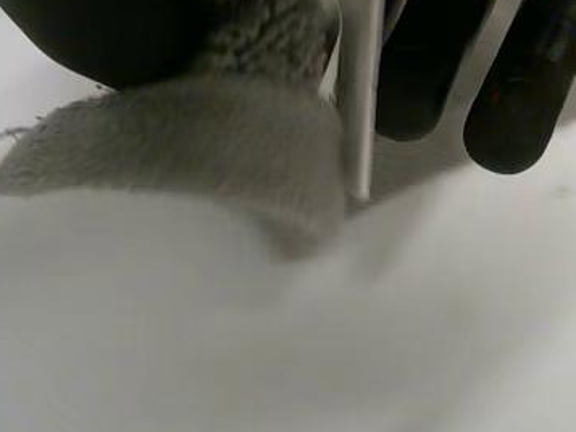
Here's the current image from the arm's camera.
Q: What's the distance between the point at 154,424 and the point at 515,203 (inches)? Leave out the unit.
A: 4.9
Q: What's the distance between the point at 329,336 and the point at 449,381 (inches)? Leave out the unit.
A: 1.5
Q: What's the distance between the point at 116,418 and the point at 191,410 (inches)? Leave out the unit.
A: 0.7
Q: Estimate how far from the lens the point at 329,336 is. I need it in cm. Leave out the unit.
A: 17.2
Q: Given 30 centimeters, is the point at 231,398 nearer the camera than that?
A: Yes
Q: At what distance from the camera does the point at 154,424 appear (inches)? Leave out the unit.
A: 6.2
